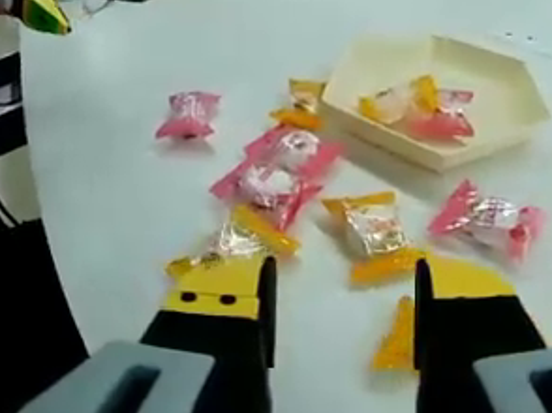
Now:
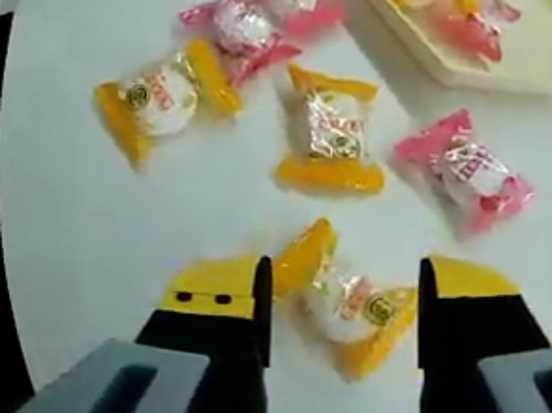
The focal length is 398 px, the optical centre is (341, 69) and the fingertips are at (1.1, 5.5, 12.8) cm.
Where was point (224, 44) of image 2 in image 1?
[261, 201]
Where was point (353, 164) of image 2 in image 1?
[405, 250]
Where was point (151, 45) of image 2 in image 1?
[197, 221]
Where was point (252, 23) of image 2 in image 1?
[277, 177]
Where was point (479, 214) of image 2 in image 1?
[512, 245]
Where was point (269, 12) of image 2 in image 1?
[280, 166]
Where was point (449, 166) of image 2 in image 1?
[474, 221]
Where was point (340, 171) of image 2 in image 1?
[397, 260]
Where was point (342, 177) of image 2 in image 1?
[401, 263]
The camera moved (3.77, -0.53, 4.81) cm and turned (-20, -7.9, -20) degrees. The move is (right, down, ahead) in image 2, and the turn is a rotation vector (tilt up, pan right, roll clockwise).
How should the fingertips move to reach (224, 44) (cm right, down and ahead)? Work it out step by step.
Match in image 1: (261, 201)
Lens distortion: small
Corrected for the turn = (261, 201) rotated by (20, 7.9, 20) degrees = (304, 35)
Shift in x = 304 − 224 = 80 px
Pixels from centre = 304 − 341 = -37 px
Depth = (focal length × move right − pixels from centre × move ahead) ÷ shift = (398 × 3.77 − (-37) × 4.81) ÷ 80 = (1500.46 − (-177.97)) ÷ 80 = 1678.43 ÷ 80 = 21.0 cm
Right of the camera ≈ -6.4 cm
Down from the camera ≈ -1.4 cm
From the fingertips = (right, down, depth) − fingertips = (-6.4, -1.4, 21.0) − (1.1, 5.5, 12.8) = (-7.5, -6.9, 8.2) cm
Would the fingertips close on that exact spot? no
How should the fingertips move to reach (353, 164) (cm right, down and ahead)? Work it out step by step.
Match in image 1: (405, 250)
Lens distortion: significant, but it mostly cancels in the depth
Corrected for the turn = (405, 250) rotated by (20, 7.9, 20) degrees = (415, 123)
Shift in x = 415 − 353 = 62 px
Pixels from centre = 415 − 341 = 74 px
Depth = (focal length × move right − pixels from centre × move ahead) ÷ shift = (398 × 3.77 − 74 × 4.81) ÷ 62 = (1500.46 − 355.94) ÷ 62 = 1144.52 ÷ 62 = 18.5 cm
Right of the camera = (x − centre x) × depth ÷ focal length = (353 − 341) × 18.5 ÷ 398 = 0.6 cm
Down from the camera = (y − centre y) × depth ÷ focal length = (164 − 69) × 18.5 ÷ 398 = 4.4 cm
From the fingertips = (right, down, depth) − fingertips = (0.6, 4.4, 18.5) − (1.1, 5.5, 12.8) = (-0.5, -1.1, 5.7) cm
Would the fingertips close on that exact spot? no
